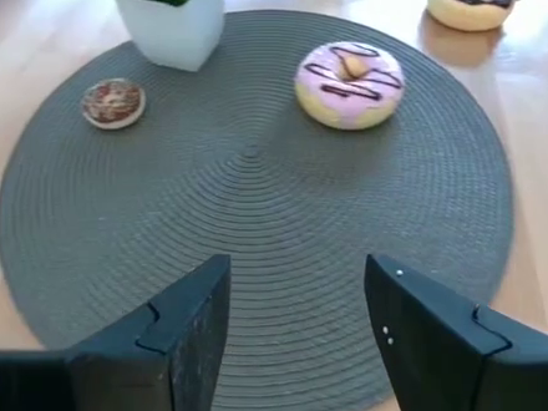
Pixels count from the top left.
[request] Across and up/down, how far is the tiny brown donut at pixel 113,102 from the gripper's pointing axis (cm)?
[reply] It's 13.1 centimetres left and 2.3 centimetres up.
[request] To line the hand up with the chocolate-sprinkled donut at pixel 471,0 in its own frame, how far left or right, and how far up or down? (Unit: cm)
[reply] It's 18.5 centimetres right and 10.8 centimetres up.
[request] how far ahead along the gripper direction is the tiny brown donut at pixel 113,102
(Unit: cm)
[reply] That'd be 23.0 centimetres.
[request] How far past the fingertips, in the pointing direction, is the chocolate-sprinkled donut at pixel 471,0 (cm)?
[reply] 32.7 centimetres more.
